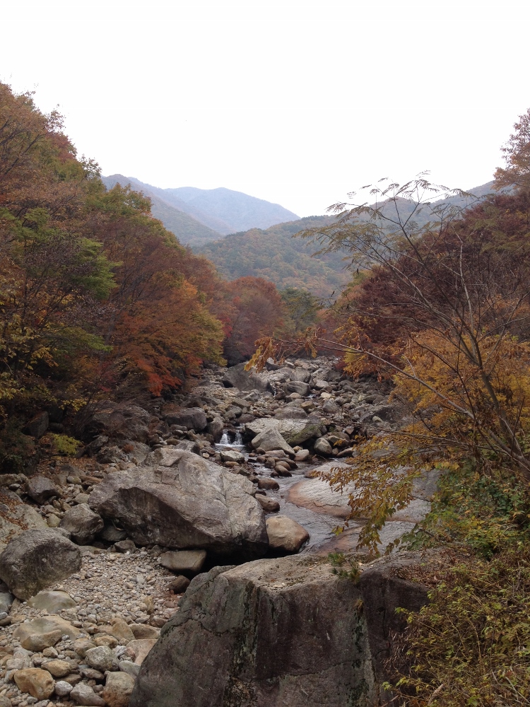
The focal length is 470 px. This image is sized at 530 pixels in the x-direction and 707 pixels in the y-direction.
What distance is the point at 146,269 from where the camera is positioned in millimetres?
18750

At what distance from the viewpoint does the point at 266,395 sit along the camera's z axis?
2747 centimetres

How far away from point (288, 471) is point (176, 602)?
7.68 m

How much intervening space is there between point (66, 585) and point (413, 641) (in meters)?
6.46

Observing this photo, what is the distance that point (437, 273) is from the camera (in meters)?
9.80

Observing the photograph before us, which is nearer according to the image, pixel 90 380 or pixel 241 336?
pixel 90 380

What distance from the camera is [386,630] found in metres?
4.38

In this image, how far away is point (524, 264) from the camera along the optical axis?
10.1 m

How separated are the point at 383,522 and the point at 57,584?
6128 millimetres

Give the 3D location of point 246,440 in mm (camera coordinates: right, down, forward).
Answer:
(-791, 3657, 19672)

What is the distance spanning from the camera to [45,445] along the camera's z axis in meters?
13.1

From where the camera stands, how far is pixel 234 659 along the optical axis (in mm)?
4855

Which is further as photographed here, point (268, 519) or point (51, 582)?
point (268, 519)

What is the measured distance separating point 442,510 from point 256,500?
570 cm

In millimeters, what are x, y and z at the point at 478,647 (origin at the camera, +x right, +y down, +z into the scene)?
(1553, 2141, 3395)

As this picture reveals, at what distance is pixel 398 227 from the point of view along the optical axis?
5.89 m

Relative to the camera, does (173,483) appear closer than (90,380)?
Yes

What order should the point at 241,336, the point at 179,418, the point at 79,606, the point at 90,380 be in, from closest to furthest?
the point at 79,606
the point at 90,380
the point at 179,418
the point at 241,336

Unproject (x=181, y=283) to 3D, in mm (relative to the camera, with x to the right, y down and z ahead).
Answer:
(-4009, -3361, 22484)

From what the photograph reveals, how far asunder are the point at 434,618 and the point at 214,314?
26886 mm

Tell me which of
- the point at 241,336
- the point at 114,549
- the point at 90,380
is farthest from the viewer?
the point at 241,336

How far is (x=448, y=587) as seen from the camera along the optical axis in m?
4.11

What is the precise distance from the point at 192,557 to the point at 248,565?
3.83m
